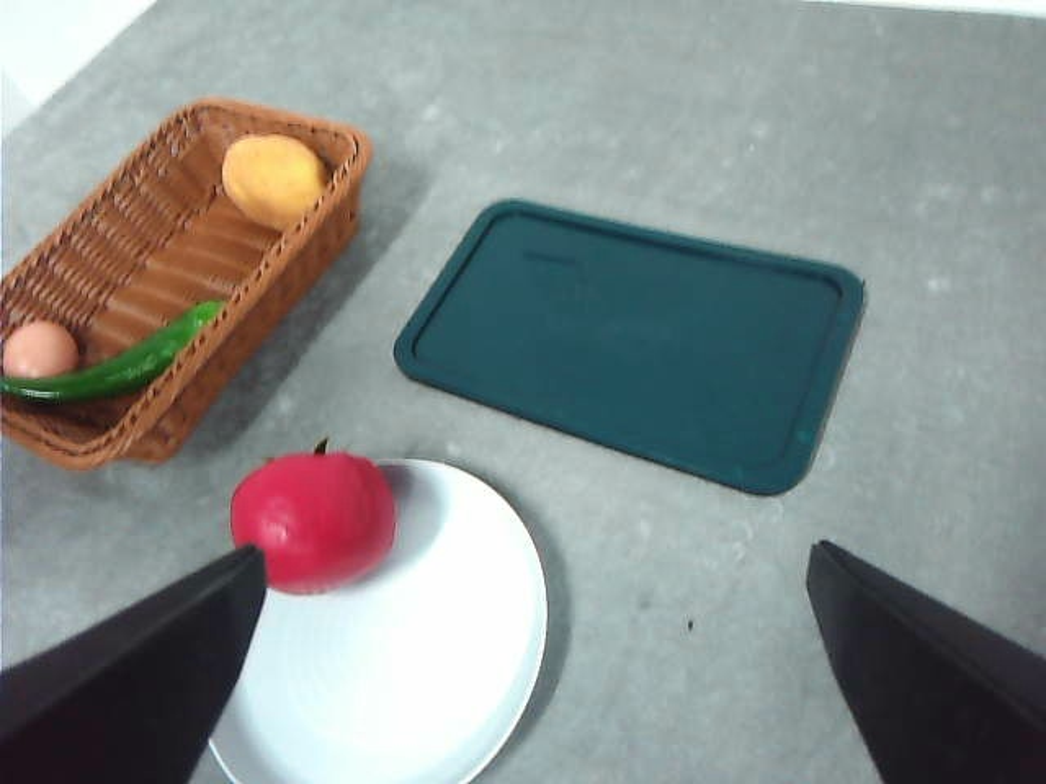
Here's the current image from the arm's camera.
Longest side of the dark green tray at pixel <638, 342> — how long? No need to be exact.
It's about 27 centimetres long.
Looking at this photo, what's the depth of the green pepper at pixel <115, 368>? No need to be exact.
About 47 centimetres.
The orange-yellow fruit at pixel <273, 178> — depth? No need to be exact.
The depth is 51 centimetres.
